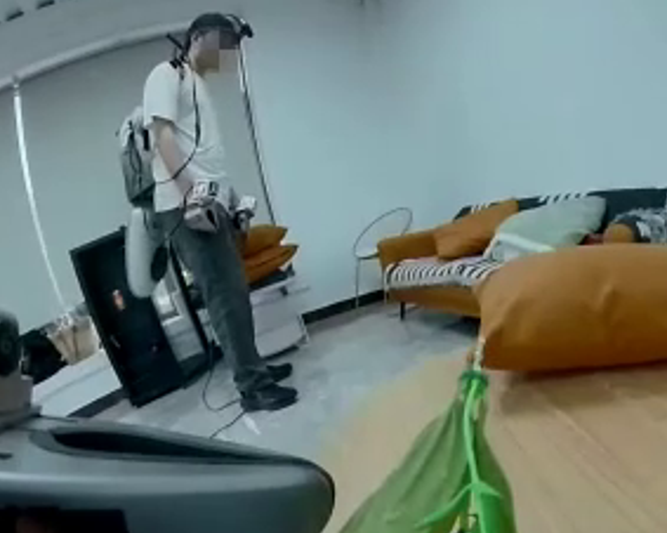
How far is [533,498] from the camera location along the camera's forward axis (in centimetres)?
15.9

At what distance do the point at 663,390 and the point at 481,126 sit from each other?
2.177 meters

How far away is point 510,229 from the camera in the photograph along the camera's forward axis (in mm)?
1399

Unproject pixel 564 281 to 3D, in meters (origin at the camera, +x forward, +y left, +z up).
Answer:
(0.262, -0.188, -0.002)

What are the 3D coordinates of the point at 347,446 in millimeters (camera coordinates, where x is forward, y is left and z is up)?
(299, -4, -156)

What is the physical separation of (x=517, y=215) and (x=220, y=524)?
65.20 inches

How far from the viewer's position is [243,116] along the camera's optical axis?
3.021 m

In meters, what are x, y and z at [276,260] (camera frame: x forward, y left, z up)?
(2.310, 0.331, 0.037)

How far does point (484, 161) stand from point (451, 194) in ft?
1.320

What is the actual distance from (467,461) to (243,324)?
1.619 meters

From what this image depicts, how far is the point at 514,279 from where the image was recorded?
30.6 centimetres

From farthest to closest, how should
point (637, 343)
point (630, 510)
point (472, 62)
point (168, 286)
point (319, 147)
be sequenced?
1. point (319, 147)
2. point (168, 286)
3. point (472, 62)
4. point (637, 343)
5. point (630, 510)

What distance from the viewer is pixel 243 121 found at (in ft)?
9.928

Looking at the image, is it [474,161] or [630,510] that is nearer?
[630,510]

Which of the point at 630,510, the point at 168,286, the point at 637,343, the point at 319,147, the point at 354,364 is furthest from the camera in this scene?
the point at 319,147

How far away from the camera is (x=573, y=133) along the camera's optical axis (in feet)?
4.878

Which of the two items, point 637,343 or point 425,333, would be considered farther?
point 425,333

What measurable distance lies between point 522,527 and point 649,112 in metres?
1.683

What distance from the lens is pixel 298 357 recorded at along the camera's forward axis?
7.373ft

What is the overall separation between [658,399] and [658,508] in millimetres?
129

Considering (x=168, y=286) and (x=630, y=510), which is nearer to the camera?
(x=630, y=510)

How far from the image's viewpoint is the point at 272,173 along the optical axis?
3011 millimetres

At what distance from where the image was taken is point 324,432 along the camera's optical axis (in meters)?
1.227
